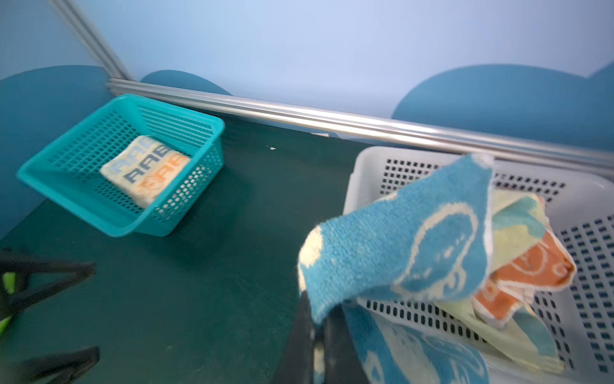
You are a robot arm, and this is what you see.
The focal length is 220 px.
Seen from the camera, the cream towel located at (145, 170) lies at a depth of 19.8 in.
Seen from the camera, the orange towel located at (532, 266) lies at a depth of 11.0 in.
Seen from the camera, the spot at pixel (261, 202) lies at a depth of 17.8 in.
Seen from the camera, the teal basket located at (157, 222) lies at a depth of 15.1 in.
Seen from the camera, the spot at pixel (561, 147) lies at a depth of 13.3 in.
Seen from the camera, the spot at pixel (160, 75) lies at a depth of 22.8 in.
